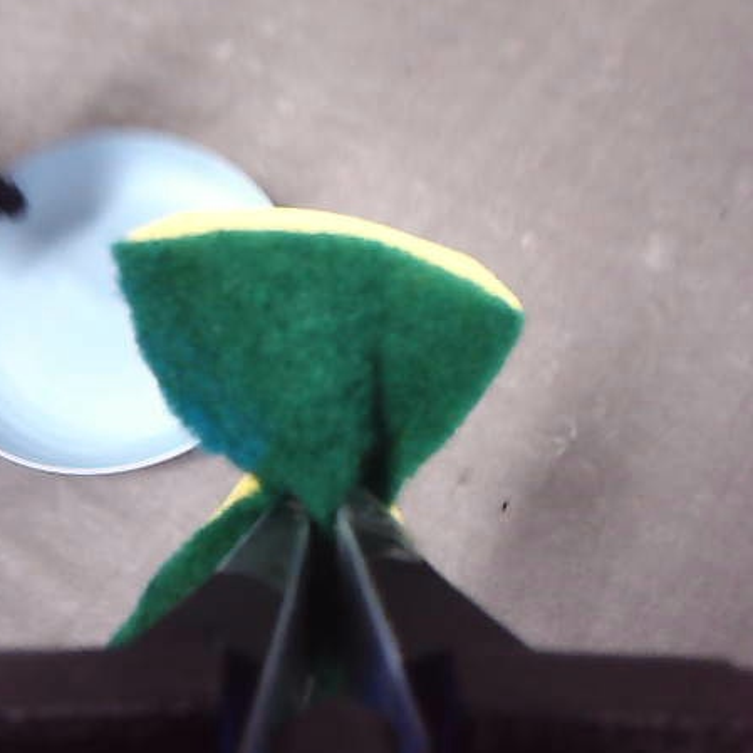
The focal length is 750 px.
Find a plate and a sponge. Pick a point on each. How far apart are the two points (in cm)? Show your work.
Plate: pixel (36, 368), depth ≈ 42.5 cm
Sponge: pixel (322, 344), depth ≈ 12.7 cm
Difference in the image plane ≈ 16.1 cm
Depth difference = 42.5 − 12.7 = 29.8 cm
Total distance = √(difference in the image plane² + depth difference²) = √(16.1² + 29.8²) = 33.9 cm
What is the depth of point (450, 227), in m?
0.472
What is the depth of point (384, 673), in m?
0.081
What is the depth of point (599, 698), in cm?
5.4
